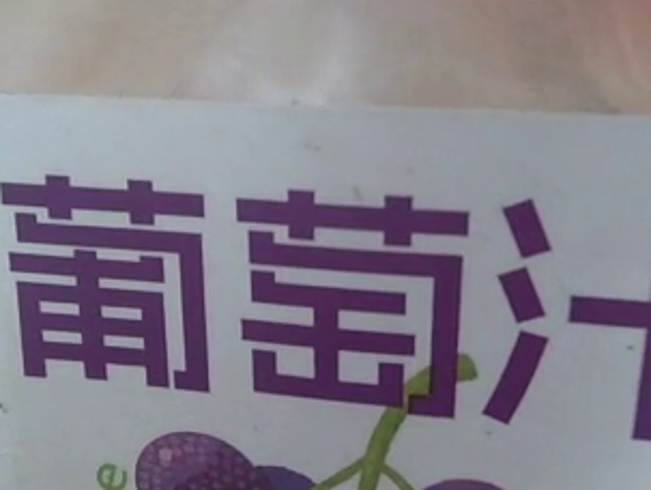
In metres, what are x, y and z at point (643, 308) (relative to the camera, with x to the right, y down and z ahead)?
(0.020, 0.004, 0.052)

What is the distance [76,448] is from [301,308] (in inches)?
0.77

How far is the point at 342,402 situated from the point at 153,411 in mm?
14

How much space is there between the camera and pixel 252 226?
0.188 feet

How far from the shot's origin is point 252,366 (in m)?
0.058

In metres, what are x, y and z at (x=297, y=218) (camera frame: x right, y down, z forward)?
(-0.002, -0.002, 0.056)

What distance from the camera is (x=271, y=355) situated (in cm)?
5.8

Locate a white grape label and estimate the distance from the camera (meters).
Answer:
(383,460), 0.056 meters

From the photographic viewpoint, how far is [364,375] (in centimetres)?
5.6

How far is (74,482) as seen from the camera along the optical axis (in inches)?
2.38

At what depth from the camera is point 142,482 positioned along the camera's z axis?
5.9 cm

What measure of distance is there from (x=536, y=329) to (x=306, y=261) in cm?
1.6

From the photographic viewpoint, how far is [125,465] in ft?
0.196

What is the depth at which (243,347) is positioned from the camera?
5.8 centimetres
